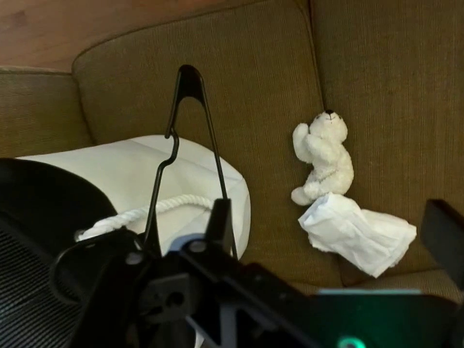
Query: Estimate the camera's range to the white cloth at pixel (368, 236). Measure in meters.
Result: 0.657m
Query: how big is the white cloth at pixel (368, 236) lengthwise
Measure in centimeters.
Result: 19.6cm
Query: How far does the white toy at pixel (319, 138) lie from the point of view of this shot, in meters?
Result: 0.646m
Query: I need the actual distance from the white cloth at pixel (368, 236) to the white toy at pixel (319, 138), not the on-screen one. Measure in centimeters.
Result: 20.3cm
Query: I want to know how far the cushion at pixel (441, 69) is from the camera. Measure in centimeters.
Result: 60.8cm
